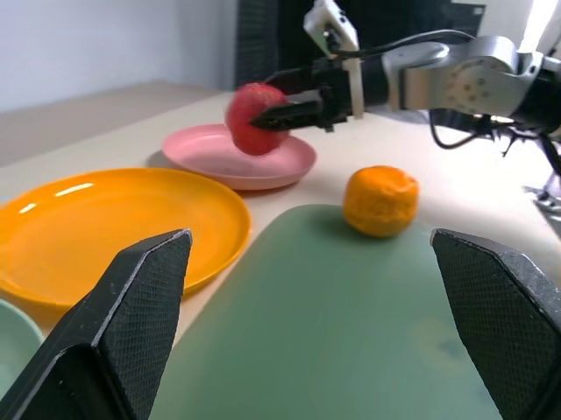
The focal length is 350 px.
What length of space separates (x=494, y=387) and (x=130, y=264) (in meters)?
0.08

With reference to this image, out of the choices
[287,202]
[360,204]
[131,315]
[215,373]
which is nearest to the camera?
[131,315]

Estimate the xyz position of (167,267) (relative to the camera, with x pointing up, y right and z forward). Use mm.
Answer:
(-13, -27, 83)

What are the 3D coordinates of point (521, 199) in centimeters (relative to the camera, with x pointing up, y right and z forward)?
(1.6, 30.8, 43.8)

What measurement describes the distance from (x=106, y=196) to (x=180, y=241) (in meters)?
0.28

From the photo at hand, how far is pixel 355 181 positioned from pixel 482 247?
0.761 ft

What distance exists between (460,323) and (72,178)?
1.143 feet

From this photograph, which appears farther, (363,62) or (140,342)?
(363,62)

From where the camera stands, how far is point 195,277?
9.65 inches

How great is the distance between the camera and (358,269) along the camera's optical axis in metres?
0.28

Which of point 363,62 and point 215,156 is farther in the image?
point 215,156

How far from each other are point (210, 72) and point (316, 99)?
0.87 meters

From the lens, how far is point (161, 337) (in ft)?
0.26

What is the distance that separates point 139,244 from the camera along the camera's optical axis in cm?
8.1

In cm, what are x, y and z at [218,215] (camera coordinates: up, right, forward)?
(-0.4, -5.8, 32.1)

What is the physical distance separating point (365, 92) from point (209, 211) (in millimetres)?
186

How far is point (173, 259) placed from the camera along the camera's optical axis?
0.285 feet

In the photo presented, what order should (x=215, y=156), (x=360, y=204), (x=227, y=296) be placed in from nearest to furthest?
(x=227, y=296)
(x=360, y=204)
(x=215, y=156)

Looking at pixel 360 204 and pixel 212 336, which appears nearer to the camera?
pixel 212 336

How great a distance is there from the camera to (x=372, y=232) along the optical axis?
12.30 inches

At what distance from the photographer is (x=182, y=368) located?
18.7 cm

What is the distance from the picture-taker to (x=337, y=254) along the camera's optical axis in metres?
0.29

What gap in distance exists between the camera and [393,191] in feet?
0.97
